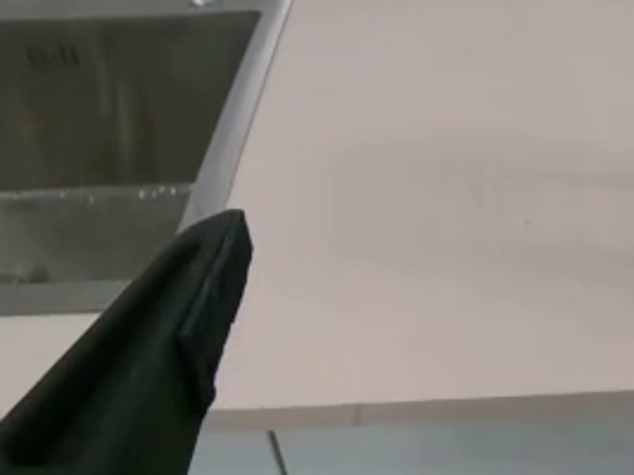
Q: In the actual world, the spot at column 571, row 319 is how far from the spot at column 321, row 262? Report lengths in centimetres.
A: About 14.9cm.
Q: From the camera's viewpoint, is the spot at column 561, row 317 closer in than the spot at column 162, row 127? True or false?
A: True.
Q: Need the farther of the spot at column 89, row 238 and the spot at column 86, row 369 from the camera.
A: The spot at column 89, row 238.
Q: I'd like to know which is nearer the camera: the spot at column 571, row 319 or the spot at column 321, row 262.
A: The spot at column 571, row 319.
Q: Checking: how far is the spot at column 174, row 421 from my camera right now? Report lengths in centimetres.
A: About 10.4cm.
